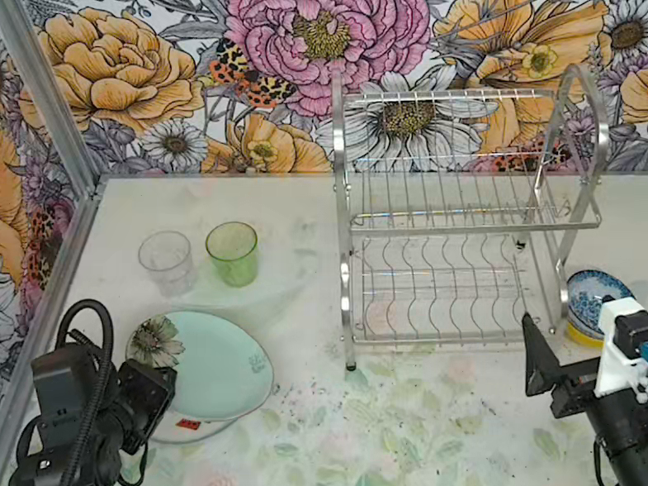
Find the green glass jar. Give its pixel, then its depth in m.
(228, 247), 1.036 m
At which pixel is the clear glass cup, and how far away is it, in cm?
(172, 266), 100.1 cm
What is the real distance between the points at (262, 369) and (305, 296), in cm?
21.2
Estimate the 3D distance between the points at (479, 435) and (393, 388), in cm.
14.5
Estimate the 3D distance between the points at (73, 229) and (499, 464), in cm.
89.5
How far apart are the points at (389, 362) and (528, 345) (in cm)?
36.9
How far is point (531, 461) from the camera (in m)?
0.891
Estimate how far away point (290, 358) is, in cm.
97.1
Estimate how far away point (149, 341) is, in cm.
85.1
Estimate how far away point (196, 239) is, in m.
1.030
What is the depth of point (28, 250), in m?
1.074
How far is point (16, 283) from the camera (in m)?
1.030
